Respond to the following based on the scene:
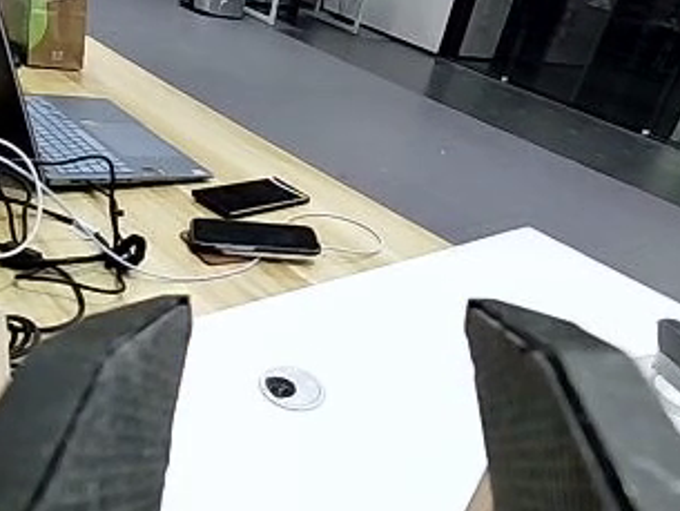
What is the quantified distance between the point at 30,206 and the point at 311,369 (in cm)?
39.4

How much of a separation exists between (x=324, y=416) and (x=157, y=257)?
0.983ft

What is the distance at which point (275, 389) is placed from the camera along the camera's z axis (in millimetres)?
581

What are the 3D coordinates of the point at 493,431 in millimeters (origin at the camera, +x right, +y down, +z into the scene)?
(20, 23, 88)

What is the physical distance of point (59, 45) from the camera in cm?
132.2

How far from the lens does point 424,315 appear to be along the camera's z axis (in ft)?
2.54

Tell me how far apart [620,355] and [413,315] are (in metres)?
0.70

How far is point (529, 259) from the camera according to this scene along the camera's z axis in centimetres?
100.9

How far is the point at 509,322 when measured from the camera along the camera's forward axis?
0.09 m

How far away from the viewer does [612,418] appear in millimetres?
65

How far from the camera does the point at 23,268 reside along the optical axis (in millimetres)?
660

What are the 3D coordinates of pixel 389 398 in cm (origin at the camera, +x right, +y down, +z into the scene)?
(4.5, 13.1, 61.2)

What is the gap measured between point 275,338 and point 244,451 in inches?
6.47

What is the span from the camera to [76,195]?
2.756 ft

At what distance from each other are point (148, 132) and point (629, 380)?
108.7cm

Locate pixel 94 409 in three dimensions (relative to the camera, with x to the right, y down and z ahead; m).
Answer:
(-0.024, 0.015, 0.064)

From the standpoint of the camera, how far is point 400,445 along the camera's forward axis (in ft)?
1.83
